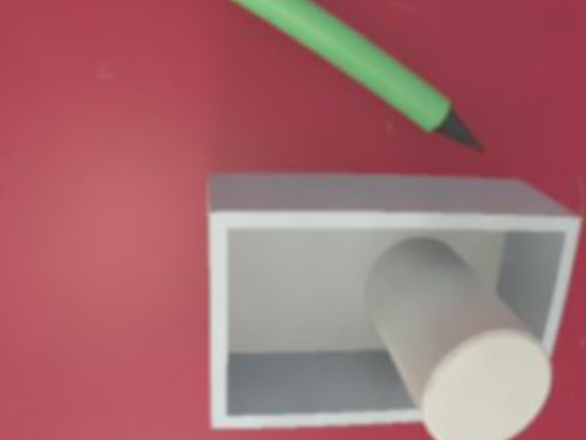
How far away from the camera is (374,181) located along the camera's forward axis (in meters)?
0.175

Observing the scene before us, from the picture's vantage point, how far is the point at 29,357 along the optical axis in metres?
0.186

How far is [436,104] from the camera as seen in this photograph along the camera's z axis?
16.8 cm

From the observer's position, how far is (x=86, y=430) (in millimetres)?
197

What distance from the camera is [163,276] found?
0.603ft
